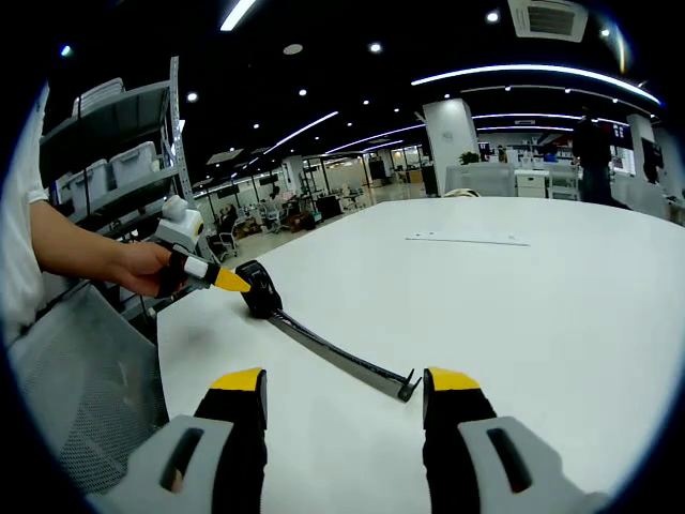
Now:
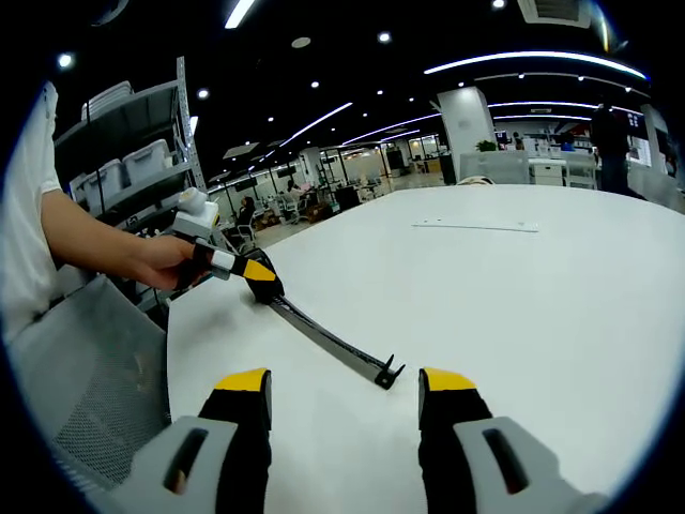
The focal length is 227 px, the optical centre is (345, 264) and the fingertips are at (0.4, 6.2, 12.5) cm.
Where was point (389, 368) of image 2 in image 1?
[409, 382]
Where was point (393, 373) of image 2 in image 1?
[411, 386]
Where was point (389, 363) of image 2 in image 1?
[409, 378]
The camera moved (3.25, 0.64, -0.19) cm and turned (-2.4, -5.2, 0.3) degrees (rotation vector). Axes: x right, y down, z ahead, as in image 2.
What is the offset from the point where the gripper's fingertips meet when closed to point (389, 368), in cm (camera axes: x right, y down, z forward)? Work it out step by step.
Match in image 1: (409, 382)
Lens distortion: too large to triangulate
Depth ~ 18.0 cm
Right of the camera ~ 3.8 cm
Down from the camera ~ 9.0 cm
Offset = (right, down, depth) - fingertips = (3.8, 9.0, 18.0) - (0.4, 6.2, 12.5) = (3.4, 2.8, 5.5) cm
Would closing now pinch that exact spot? no
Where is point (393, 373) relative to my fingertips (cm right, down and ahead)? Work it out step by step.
Match in image 1: (411, 386)
Lens distortion: too large to triangulate
Depth ~ 16.5 cm
Right of the camera ~ 3.8 cm
Down from the camera ~ 8.7 cm
Offset = (right, down, depth) - fingertips = (3.8, 8.7, 16.5) - (0.4, 6.2, 12.5) = (3.4, 2.5, 4.0) cm
Would closing now pinch that exact spot? no
